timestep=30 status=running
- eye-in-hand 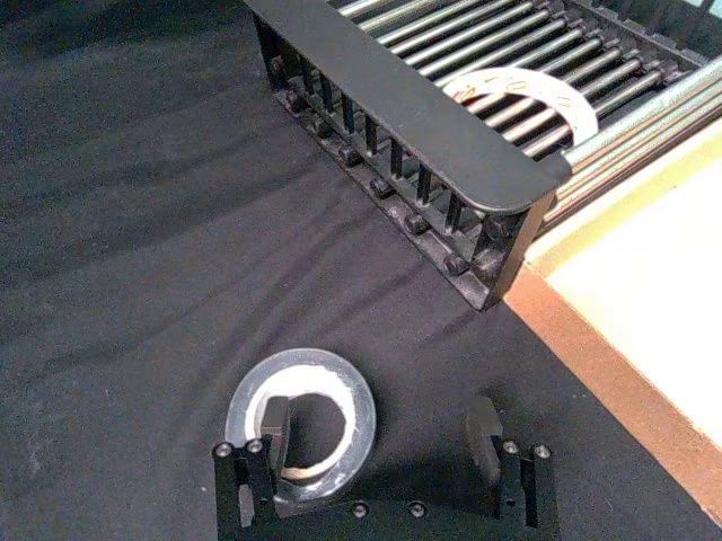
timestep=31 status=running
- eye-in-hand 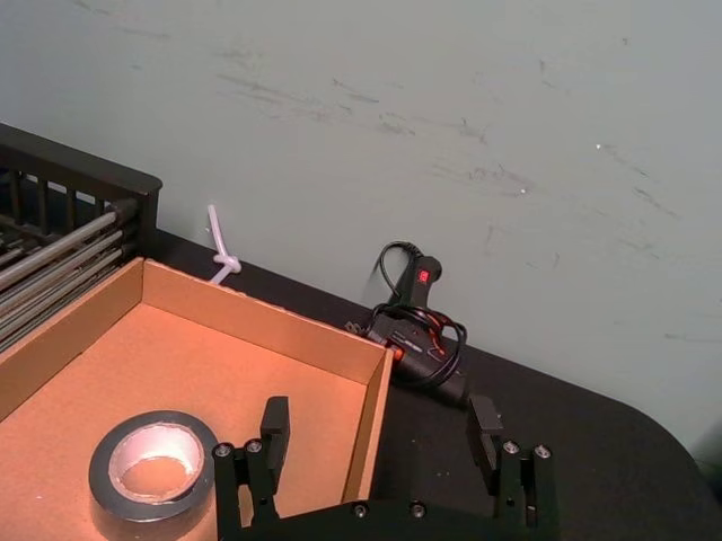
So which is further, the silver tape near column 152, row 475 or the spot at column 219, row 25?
The spot at column 219, row 25.
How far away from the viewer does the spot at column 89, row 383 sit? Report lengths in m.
Approx. 0.271 m.
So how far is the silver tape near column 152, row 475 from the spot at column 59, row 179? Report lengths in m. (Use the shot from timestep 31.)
Approx. 0.222 m.
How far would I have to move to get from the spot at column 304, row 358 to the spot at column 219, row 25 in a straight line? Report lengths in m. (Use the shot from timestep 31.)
Approx. 0.271 m.
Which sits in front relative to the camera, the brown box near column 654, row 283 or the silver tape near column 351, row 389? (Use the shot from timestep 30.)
The silver tape.
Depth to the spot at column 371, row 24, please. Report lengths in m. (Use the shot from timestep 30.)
Approx. 0.308 m.
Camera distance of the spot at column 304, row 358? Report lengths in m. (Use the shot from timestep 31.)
Approx. 0.339 m.
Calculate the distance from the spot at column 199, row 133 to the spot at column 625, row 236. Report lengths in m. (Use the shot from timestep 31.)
Approx. 0.375 m.
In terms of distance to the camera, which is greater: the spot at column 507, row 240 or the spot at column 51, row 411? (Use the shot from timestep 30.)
The spot at column 51, row 411.
